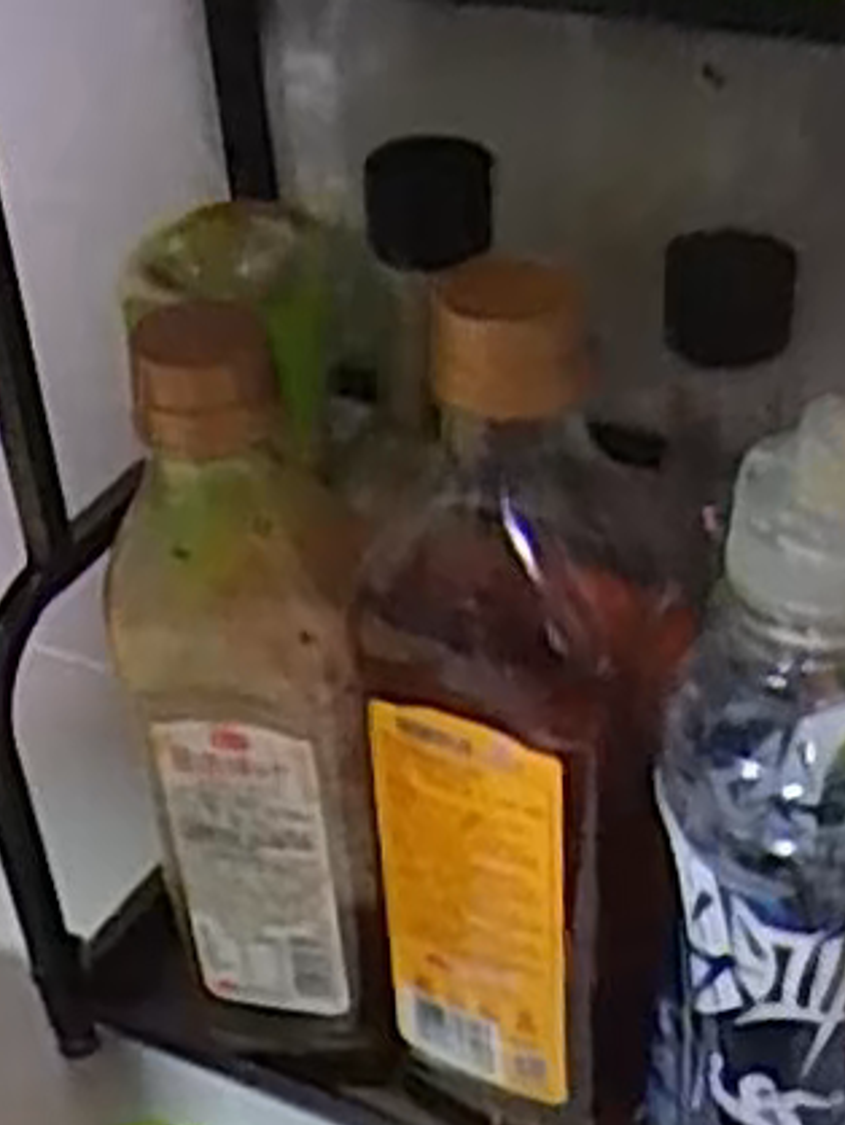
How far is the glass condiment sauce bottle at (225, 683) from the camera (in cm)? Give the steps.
Edge pixels: (210, 301), (259, 1051)
Actual span ≈ 19.9 cm
Apparent span = √((259 − 210)² + (1051 − 301)²) = 752 px
Focal length ≈ 1930 px
Distance from the camera = focal length × actual span ÷ apparent span = 1930 × 19.9 ÷ 752 = 51.1 cm
